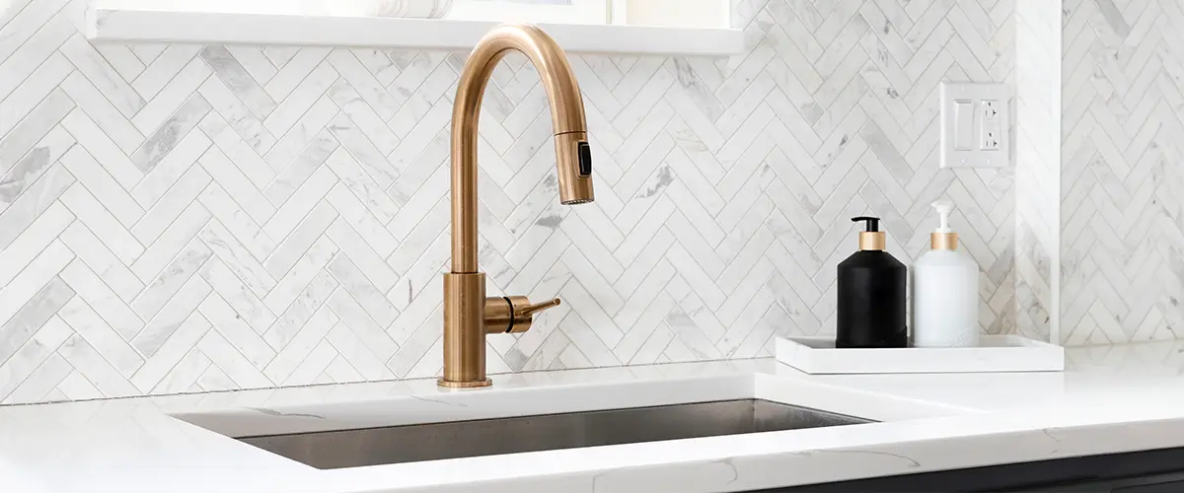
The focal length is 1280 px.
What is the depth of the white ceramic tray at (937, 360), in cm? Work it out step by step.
Edge pixels: (774, 356), (1064, 352)
Real size ≈ 34.2 cm
Size in the image = sqrt((1064 - 774)^2 + (356 - 352)^2) = 290 px
Depth = focal length * real size / size in the image = 1280 * 34.2 / 290 = 151.0 cm
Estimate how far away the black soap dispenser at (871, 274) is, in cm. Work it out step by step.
Edge pixels: (872, 216), (871, 348)
Real size ≈ 15.8 cm
Size in the image = sqrt((872 - 871)^2 + (348 - 216)^2) = 132 px
Depth = focal length * real size / size in the image = 1280 * 15.8 / 132 = 153.2 cm
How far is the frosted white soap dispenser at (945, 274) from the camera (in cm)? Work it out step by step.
Edge pixels: (945, 200), (945, 347)
Real size ≈ 17.8 cm
Size in the image = 347 - 200 = 147 px
Depth = focal length * real size / size in the image = 1280 * 17.8 / 147 = 155.0 cm
